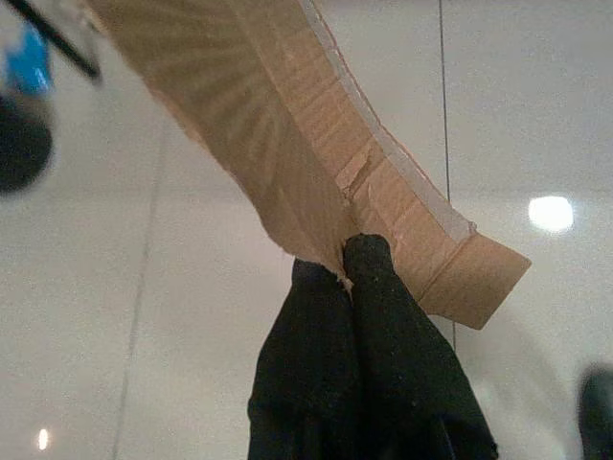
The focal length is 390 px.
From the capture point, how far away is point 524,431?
1.821ft

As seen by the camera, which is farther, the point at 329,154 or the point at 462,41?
the point at 462,41

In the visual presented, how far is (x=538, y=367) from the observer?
571 millimetres

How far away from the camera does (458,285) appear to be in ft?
0.458

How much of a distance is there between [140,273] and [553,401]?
716 mm

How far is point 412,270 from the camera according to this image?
137 millimetres

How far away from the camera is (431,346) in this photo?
0.064 meters

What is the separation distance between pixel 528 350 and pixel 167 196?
68.5 centimetres

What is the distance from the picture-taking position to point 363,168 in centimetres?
14.0

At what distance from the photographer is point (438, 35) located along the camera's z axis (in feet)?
2.399

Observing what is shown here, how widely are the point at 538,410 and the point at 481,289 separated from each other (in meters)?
0.551

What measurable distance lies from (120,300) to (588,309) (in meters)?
0.789

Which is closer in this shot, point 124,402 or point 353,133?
point 353,133

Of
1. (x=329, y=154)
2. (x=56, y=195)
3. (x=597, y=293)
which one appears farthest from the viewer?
(x=56, y=195)

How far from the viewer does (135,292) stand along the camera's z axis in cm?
73.1

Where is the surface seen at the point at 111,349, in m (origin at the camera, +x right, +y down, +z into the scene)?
(-0.361, 0.216, 0.712)

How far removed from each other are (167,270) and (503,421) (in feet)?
1.991

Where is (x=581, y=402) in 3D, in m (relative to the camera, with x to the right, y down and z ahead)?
(0.388, 0.242, 0.551)

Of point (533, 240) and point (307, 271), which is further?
point (533, 240)

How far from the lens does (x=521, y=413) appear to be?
561 millimetres

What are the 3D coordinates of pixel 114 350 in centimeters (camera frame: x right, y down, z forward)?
(-35.5, 21.7, 71.0)

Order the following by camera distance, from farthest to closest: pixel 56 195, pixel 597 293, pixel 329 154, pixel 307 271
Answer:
pixel 56 195 > pixel 597 293 > pixel 329 154 > pixel 307 271

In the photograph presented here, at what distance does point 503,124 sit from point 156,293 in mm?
690
